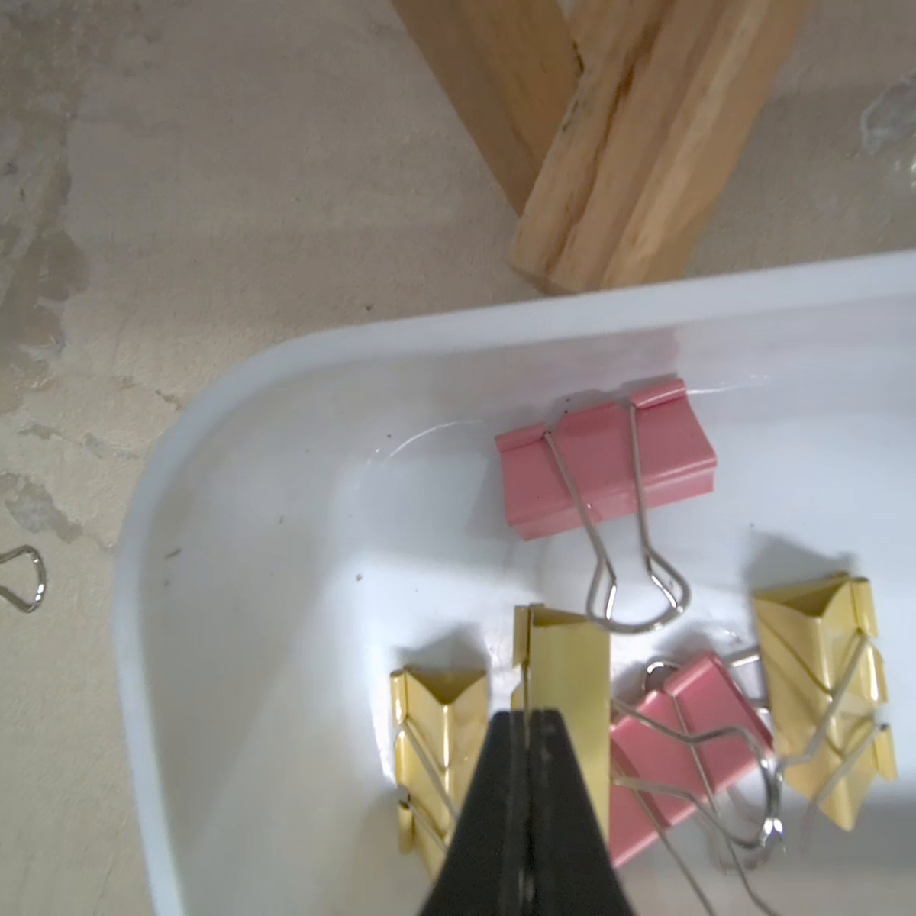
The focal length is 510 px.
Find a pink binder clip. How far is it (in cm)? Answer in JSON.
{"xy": [588, 472], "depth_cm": 12.5}
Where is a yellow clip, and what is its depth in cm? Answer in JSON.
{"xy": [817, 621], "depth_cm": 12.1}
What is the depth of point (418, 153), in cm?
13.4
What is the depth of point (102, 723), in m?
0.16
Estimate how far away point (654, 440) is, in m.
0.12
